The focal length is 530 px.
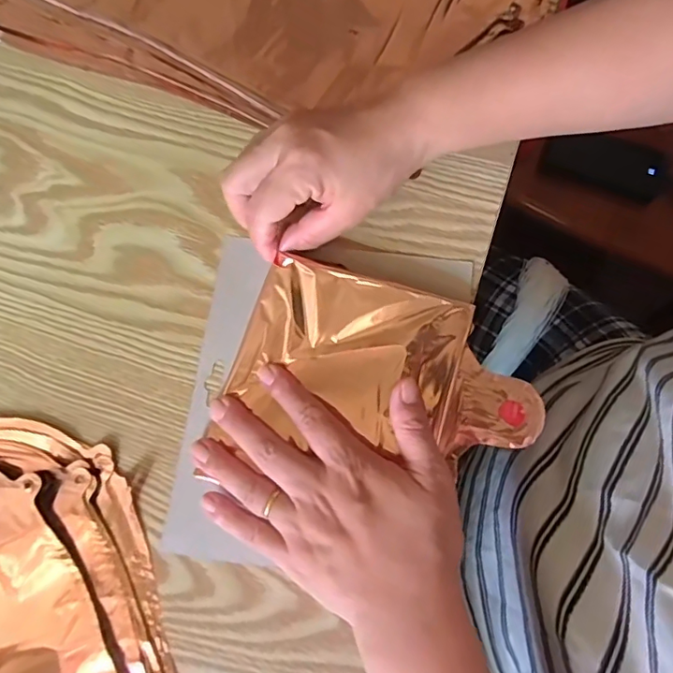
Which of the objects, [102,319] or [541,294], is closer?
[102,319]

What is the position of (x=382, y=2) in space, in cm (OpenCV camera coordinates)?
(3.5, -25.5, 38.3)

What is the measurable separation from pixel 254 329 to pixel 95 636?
0.605ft

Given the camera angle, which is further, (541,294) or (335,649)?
(541,294)

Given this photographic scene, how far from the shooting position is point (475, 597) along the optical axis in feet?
1.412

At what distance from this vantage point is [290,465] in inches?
11.86

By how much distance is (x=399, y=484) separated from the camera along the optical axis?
28.7 centimetres

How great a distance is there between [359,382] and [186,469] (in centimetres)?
11.4

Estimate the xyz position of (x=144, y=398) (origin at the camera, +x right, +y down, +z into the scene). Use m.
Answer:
(-0.117, 0.036, 0.345)

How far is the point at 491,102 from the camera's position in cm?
28.5

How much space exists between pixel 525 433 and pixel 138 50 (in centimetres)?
38.2

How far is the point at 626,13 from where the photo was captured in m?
0.261

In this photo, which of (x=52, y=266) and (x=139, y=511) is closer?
(x=139, y=511)

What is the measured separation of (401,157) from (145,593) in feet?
0.934

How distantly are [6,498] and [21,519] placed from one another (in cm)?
1.5

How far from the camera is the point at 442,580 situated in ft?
0.878

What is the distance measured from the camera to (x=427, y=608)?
26.1 cm

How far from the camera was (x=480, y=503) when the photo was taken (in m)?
0.430

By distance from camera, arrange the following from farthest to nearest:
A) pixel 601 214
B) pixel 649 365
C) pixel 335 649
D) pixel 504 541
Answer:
pixel 601 214 → pixel 504 541 → pixel 649 365 → pixel 335 649

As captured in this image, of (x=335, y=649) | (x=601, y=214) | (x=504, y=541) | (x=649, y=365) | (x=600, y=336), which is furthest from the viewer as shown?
(x=601, y=214)

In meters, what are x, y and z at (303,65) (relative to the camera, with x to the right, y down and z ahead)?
(-0.023, -0.198, 0.376)

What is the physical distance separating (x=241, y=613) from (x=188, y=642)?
3.1cm

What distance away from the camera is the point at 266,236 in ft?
1.042
